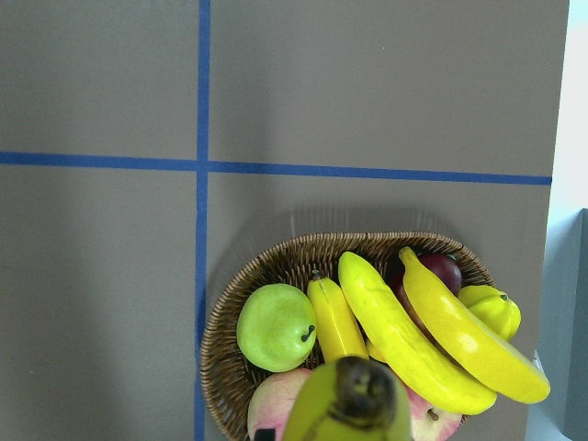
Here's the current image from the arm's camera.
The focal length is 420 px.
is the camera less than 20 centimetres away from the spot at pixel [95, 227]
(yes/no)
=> no
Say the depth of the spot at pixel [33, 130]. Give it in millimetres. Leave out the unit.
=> 349
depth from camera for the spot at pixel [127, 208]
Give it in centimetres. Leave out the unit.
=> 37.6
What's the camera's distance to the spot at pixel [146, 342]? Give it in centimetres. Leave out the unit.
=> 39.4
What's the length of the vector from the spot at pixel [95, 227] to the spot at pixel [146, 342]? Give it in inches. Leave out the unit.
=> 4.6
